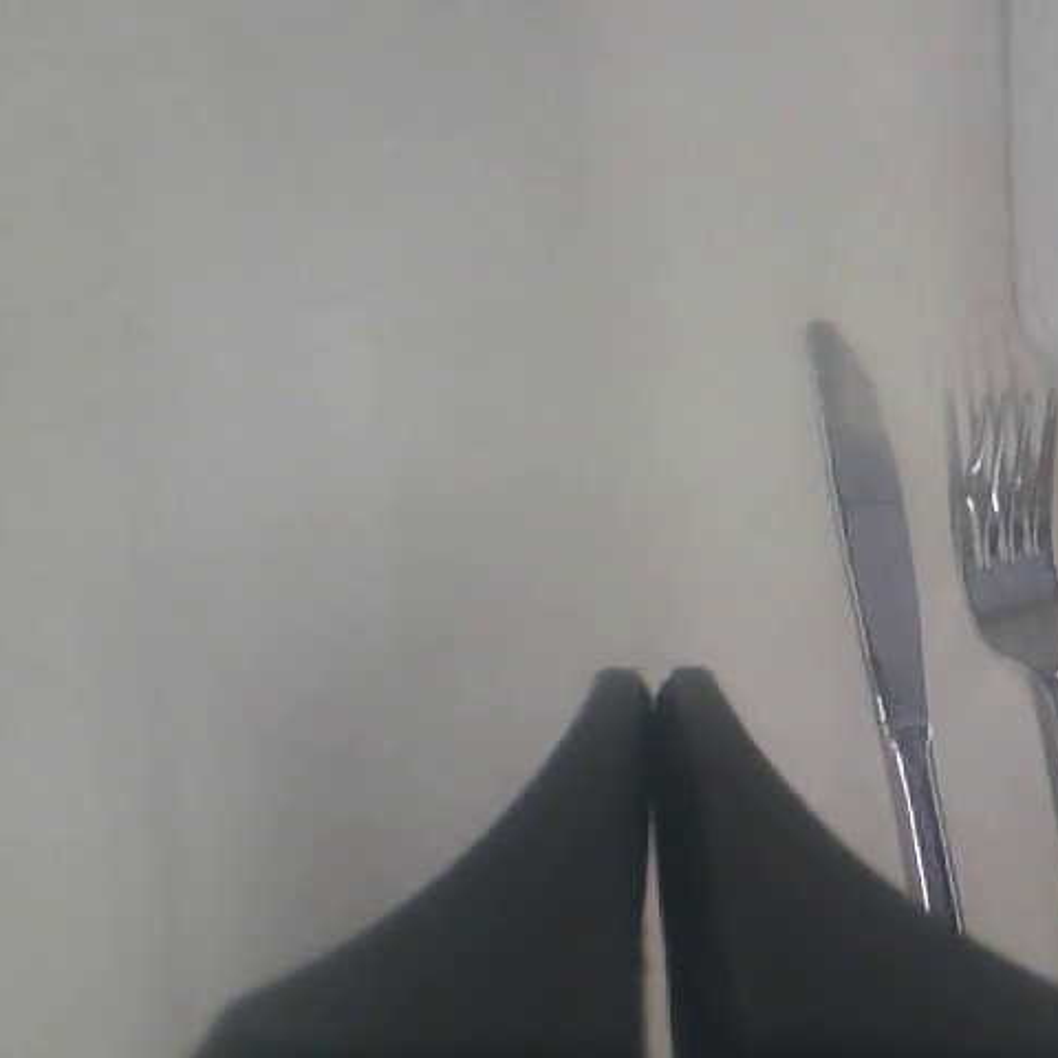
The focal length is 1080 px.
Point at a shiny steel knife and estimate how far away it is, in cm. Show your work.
Position in the image: (869, 497)
Edges: (861, 630), (917, 620)
Size in the image = √((917 - 861)² + (630 - 620)²) = 57 px
True size ≈ 1.4 cm
Depth = focal length · true size / size in the image = 1080 · 1.4 / 57 = 26.5 cm
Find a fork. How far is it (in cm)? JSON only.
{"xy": [1006, 450], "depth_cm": 26.8}
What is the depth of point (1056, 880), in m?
0.26
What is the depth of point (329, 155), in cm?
24.2
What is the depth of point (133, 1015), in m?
0.22
